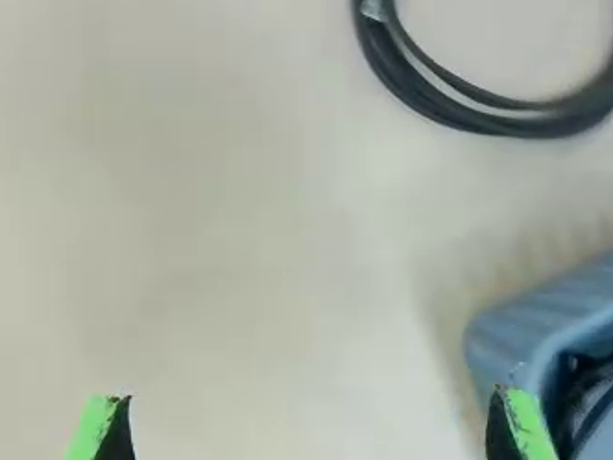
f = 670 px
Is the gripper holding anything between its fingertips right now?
No, nothing's gripped.

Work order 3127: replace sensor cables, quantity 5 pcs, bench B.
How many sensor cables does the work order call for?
5 pcs

Let me know the depth of the point at (372, 13). Answer in m. Digits only.
0.333

In this photo, does the surface at (26, 6) lie less than 0.15 m from the point the shot was taken from? (yes/no)
No.

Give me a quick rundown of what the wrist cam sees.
Mostly a bare, pale surface, a bit blurry. There's a looped black cable at the top right and a blue-grey container with something dark inside at the lower right. Two bright green fingertips show at the bottom edge.

What distance separates the surface at (480, 54) from the camera (m)? Digits only.
0.345

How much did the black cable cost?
Can't tell from a photo.

